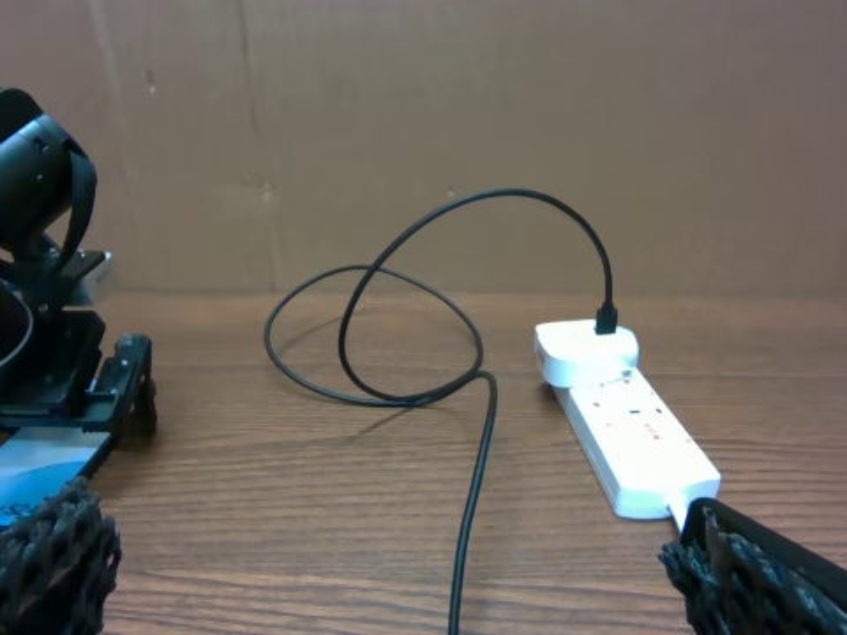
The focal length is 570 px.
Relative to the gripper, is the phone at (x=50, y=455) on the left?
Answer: Yes.
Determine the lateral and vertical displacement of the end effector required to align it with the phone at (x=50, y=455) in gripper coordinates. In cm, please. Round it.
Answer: Left: 24 centimetres; down: 17 centimetres.
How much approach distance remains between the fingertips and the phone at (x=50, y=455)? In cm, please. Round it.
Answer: Approximately 23 centimetres.
